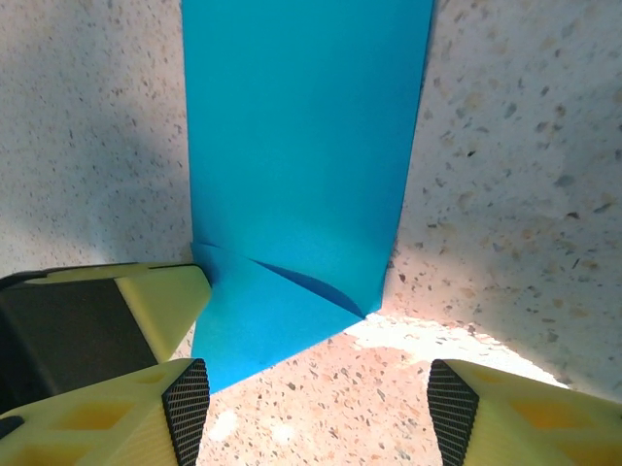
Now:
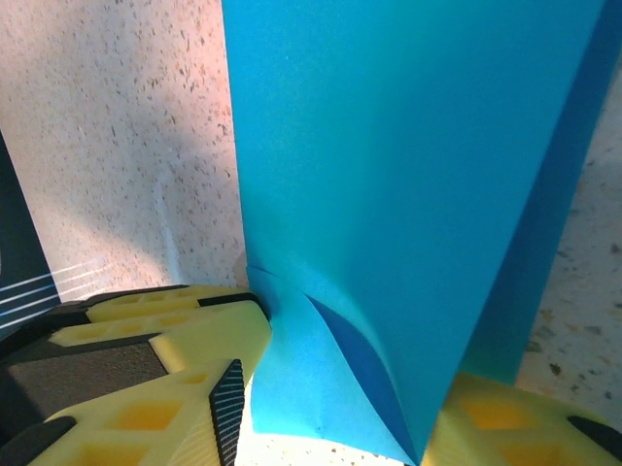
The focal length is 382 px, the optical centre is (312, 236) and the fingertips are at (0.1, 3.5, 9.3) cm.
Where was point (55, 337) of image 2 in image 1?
[26, 282]
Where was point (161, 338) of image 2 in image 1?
[125, 279]
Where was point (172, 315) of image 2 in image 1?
[128, 270]
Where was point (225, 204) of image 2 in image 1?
[176, 190]
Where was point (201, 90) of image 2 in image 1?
[162, 98]
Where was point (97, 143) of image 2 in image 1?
[51, 145]
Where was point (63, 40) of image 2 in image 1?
[26, 52]
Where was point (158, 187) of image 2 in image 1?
[113, 182]
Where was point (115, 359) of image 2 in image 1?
[84, 292]
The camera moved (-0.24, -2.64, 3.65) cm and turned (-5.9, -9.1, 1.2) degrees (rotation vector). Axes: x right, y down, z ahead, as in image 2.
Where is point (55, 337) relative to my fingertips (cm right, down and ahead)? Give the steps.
Same point in image 1: (26, 282)
Lens distortion: small
Corrected for the turn = (26, 282) rotated by (5.9, 9.1, -1.2) degrees = (113, 245)
Parallax in y = 245 - 337 = -92 px
Pixels from centre = 245 - 236 = 9 px
Depth = (focal length * move down - pixels from centre * move ahead) / parallax = (382 * (-2.64) - 9 * 3.65) / (-92) = (-1008.48 - 32.85) / (-92) = -1041.33 / (-92) = 11.3 cm
Right of the camera = (x - centre x) * depth / focal length = (55 - 312) * 11.3 / 382 = -7.6 cm
Down from the camera = (y - centre y) * depth / focal length = (337 - 236) * 11.3 / 382 = 3.0 cm
From the fingertips = (right, down, depth) - fingertips = (-7.6, 3.0, 11.3) - (0.1, 3.5, 9.3) = (-7.7, -0.5, 2.0) cm
Would the fingertips close on that exact spot? no
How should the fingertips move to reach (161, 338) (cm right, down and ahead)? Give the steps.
Same point in image 1: (125, 279)
Lens distortion: small
Corrected for the turn = (125, 279) rotated by (5.9, 9.1, -1.2) degrees = (197, 241)
Parallax in y = 241 - 338 = -97 px
Pixels from centre = 241 - 236 = 5 px
Depth = (focal length * move down - pixels from centre * move ahead) / parallax = (382 * (-2.64) - 5 * 3.65) / (-97) = (-1008.48 - 18.25) / (-97) = -1026.73 / (-97) = 10.6 cm
Right of the camera = (x - centre x) * depth / focal length = (161 - 312) * 10.6 / 382 = -4.2 cm
Down from the camera = (y - centre y) * depth / focal length = (338 - 236) * 10.6 / 382 = 2.8 cm
From the fingertips = (right, down, depth) - fingertips = (-4.2, 2.8, 10.6) - (0.1, 3.5, 9.3) = (-4.3, -0.7, 1.3) cm
Would the fingertips close on that exact spot? maybe
